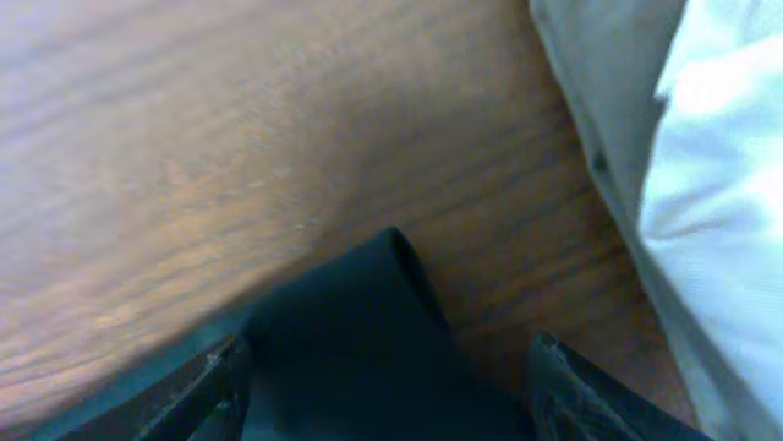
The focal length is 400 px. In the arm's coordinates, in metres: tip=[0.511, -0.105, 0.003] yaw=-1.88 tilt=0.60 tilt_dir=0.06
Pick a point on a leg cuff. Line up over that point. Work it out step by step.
Leg cuff: at (355, 320)
Spot straight below the gripper: (397, 355)
Error right in the picture: about -0.011 m
Error up in the picture: about 0.009 m
Picture right, in the arm's axes = (cos(yaw), sin(yaw)) = (cos(-1.88), sin(-1.88)) = (-0.304, -0.953)
Picture up, in the arm's axes = (-sin(yaw), cos(yaw)) = (0.953, -0.304)
Move = error right * picture right + error up * picture up = -0.011 * (-0.304, -0.953) + 0.009 * (0.953, -0.304) = (0.012, 0.008) m
Goal = tip + move = (0.511, -0.105) + (0.012, 0.008) = (0.523, -0.097) m
Length of the move = sqrt(0.012^2 + 0.008^2) = 0.014 m
Already lined up (within 0.02 m)? 0.014 < 0.02, so yes
